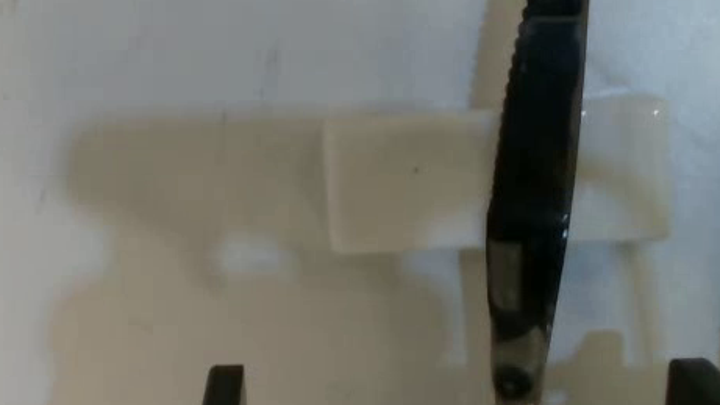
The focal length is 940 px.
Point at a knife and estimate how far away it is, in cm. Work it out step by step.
Location: (536, 164)
Opposite edges: (491, 190), (571, 200)
Apparent size = √((571 − 491)² + (200 − 190)²) = 81 px
Physical size ≈ 1.7 cm
Distance from the camera = focal length × physical size / apparent size = 940 × 1.7 / 81 = 19.7 cm
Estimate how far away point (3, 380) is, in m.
0.252
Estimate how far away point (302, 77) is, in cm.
22.9
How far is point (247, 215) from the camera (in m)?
0.236
